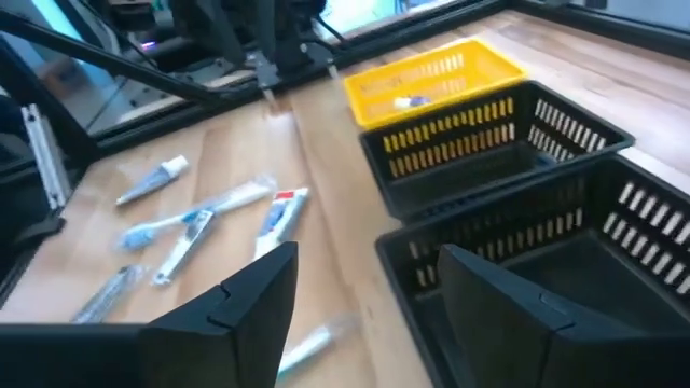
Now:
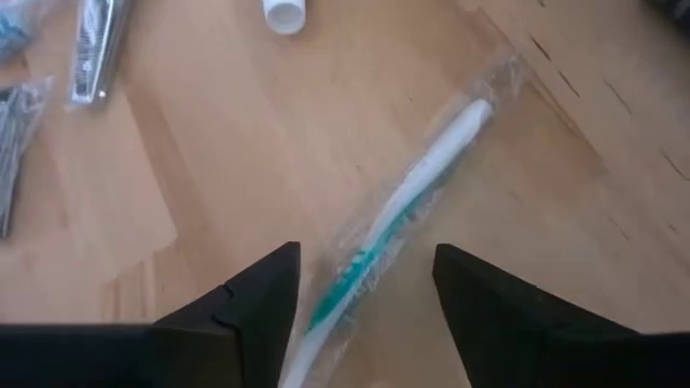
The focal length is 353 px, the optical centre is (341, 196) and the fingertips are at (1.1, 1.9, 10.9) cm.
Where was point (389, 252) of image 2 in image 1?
out of view
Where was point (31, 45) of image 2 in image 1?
[150, 245]
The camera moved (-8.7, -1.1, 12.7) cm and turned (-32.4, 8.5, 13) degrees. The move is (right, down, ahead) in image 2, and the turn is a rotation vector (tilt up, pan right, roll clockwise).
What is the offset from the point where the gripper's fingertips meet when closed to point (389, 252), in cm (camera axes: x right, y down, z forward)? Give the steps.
Same point in image 1: out of view, so can't triangulate
Depth by eye ≈ 11.5 cm
Right of the camera = (x - centre x) × depth / focal length = (389 - 341) × 11.5 / 353 = 1.6 cm
Down from the camera = (y - centre y) × depth / focal length = (252 - 196) × 11.5 / 353 = 1.8 cm
From the fingertips = (right, down, depth) - fingertips = (1.6, 1.8, 11.5) - (1.1, 1.9, 10.9) = (0.5, -0.1, 0.6) cm
Between the fingers? maybe
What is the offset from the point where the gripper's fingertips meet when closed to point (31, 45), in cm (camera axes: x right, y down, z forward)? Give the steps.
Same point in image 1: (150, 245)
Lens distortion: too large to triangulate
Depth by eye ≈ 18.4 cm
Right of the camera ≈ -16.4 cm
Down from the camera ≈ -8.0 cm
From the fingertips = (right, down, depth) - fingertips = (-16.4, -8.0, 18.4) - (1.1, 1.9, 10.9) = (-17.5, -9.9, 7.5) cm
Between the fingers? no
